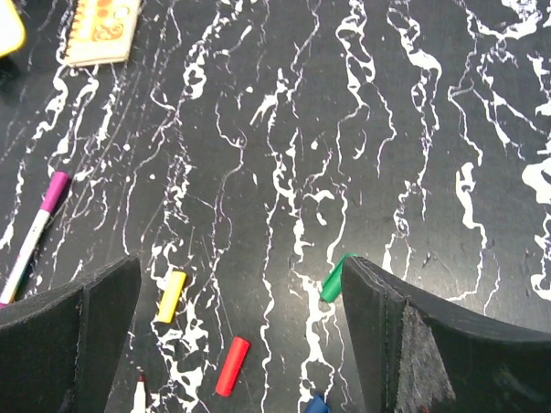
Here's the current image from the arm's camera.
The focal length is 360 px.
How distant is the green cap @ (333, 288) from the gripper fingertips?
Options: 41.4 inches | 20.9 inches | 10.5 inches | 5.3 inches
5.3 inches
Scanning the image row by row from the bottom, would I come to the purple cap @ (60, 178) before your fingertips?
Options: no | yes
no
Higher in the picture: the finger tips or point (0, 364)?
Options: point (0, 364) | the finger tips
the finger tips
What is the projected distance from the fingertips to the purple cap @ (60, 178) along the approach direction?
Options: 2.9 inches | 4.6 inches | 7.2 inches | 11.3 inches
7.2 inches
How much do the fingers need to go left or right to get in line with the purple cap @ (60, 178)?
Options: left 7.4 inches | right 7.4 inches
left 7.4 inches
